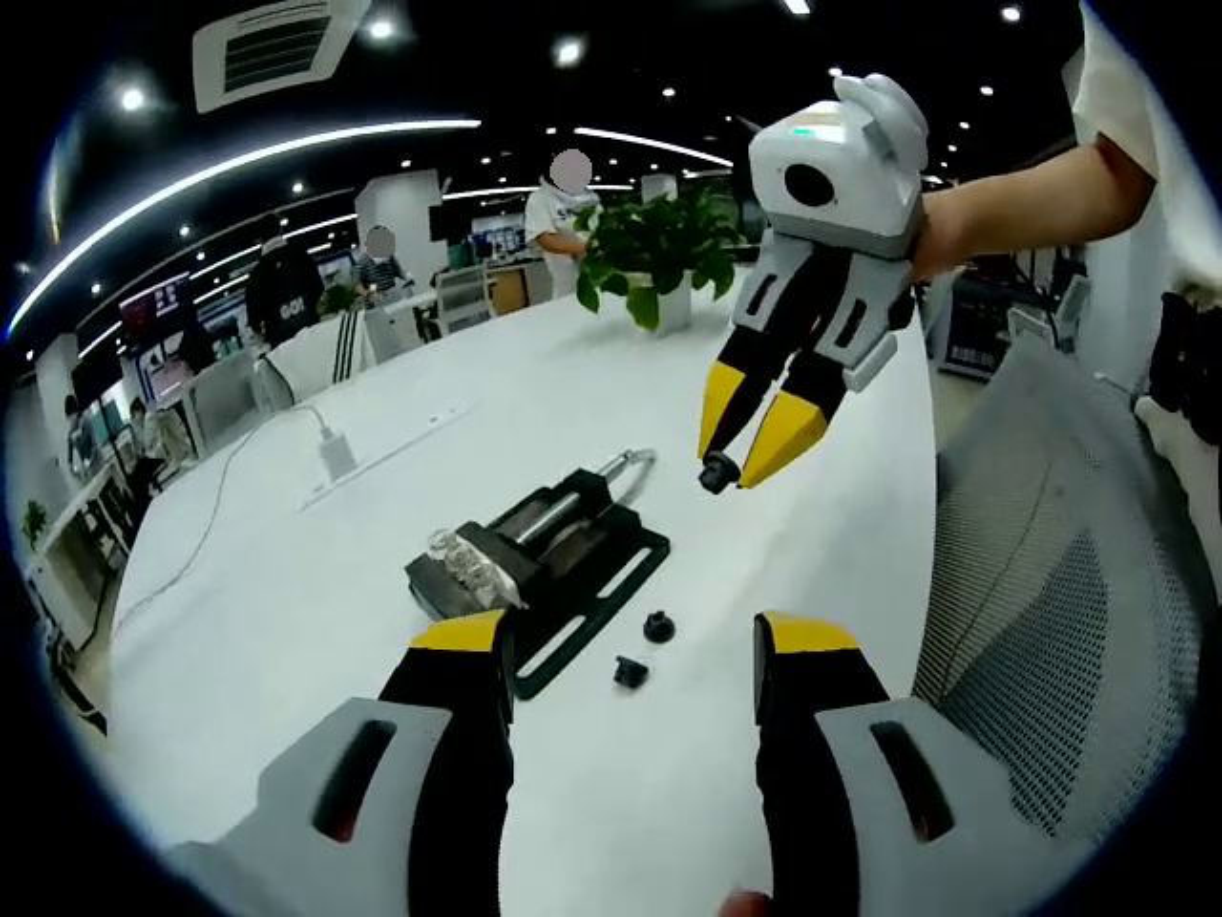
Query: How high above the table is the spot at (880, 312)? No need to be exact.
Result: 17 centimeters
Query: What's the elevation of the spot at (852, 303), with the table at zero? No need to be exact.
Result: 17 centimeters
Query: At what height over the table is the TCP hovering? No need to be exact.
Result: 10 centimeters
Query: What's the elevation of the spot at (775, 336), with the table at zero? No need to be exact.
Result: 15 centimeters
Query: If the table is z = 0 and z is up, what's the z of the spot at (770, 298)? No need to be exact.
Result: 17 centimeters
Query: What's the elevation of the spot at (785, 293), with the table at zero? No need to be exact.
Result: 17 centimeters
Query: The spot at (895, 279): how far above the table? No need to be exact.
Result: 19 centimeters
